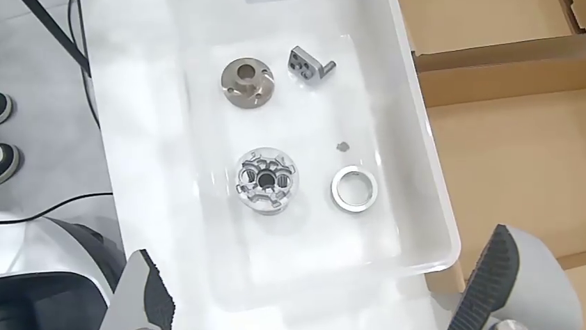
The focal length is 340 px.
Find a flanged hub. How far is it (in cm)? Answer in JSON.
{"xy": [249, 83], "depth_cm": 35.1}
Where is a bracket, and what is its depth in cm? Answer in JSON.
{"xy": [310, 65], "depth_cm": 36.2}
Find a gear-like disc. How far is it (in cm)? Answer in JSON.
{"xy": [265, 182], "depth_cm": 30.7}
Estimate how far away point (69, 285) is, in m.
0.591
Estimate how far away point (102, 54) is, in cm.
34.7
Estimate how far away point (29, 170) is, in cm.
94.9
